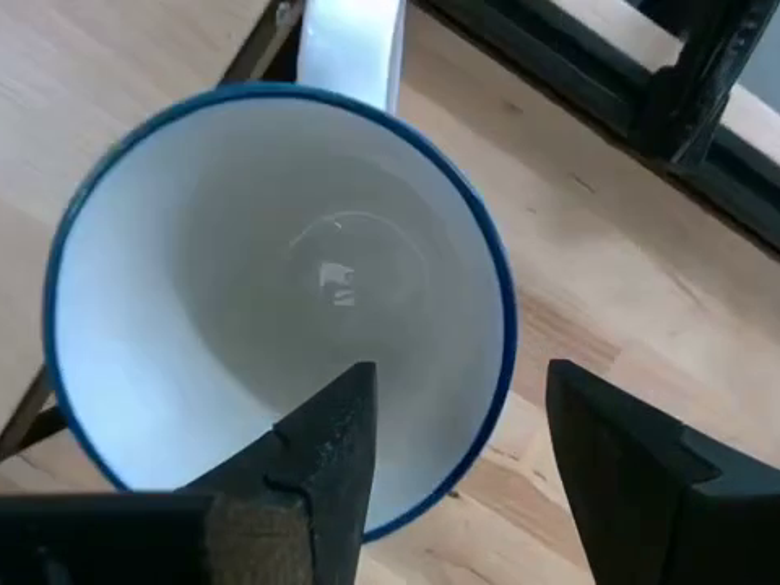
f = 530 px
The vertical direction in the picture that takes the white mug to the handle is up.
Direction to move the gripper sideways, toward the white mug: left.
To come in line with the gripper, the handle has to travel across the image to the right.
